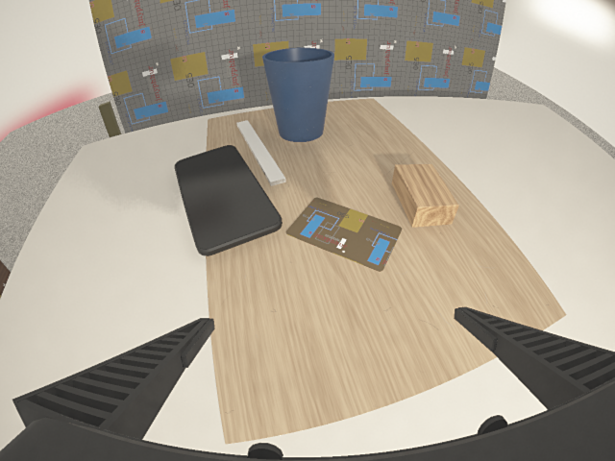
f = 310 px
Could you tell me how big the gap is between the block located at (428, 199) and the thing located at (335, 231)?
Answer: About 10 mm
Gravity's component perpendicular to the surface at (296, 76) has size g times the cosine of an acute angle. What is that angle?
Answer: About 83°
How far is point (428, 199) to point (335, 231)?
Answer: About 84 mm
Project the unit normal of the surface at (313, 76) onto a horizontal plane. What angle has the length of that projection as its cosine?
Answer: About 7°
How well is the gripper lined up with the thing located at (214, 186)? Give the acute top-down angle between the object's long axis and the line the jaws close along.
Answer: About 64°
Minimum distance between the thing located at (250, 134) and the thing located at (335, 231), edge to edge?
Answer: About 39 mm
